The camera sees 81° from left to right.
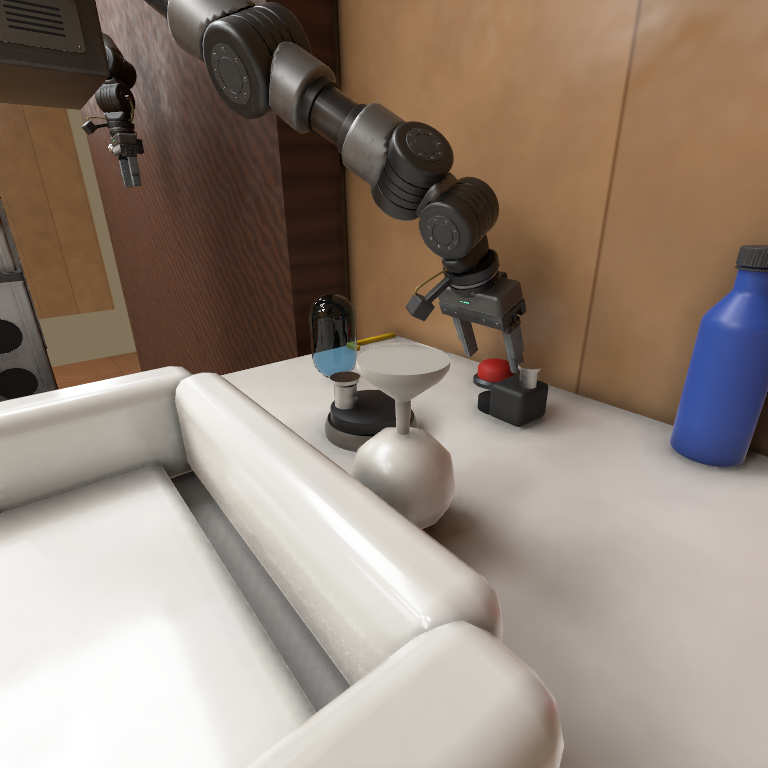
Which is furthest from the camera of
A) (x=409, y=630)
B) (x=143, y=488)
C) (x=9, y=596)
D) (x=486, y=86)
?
(x=486, y=86)

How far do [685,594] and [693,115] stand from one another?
0.45 m

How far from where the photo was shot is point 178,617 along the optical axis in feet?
0.85

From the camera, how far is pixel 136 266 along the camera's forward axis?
80.70 inches

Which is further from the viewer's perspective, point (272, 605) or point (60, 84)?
point (60, 84)

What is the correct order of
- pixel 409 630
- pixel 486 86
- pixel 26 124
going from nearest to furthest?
pixel 409 630
pixel 486 86
pixel 26 124

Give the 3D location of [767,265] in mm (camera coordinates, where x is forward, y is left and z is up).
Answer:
(388, -331, 102)

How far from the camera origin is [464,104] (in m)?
0.65

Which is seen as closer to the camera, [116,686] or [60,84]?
[116,686]

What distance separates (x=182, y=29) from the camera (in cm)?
52.3

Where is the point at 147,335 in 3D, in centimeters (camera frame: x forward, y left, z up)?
(225.2, 118.6, 24.3)

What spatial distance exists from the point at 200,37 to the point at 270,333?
60.3 cm

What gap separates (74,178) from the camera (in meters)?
4.17

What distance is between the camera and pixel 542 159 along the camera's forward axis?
1.898 ft

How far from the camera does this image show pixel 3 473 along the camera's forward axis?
0.34 m

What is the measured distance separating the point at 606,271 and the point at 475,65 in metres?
0.34

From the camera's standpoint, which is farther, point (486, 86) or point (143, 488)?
point (486, 86)

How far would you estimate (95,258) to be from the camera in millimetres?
4449

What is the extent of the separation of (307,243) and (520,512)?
702mm

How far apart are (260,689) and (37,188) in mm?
5237

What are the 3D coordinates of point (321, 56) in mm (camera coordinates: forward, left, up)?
(814, 113, 594)

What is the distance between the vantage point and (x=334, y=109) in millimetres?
510

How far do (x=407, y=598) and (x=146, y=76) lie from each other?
1628 millimetres
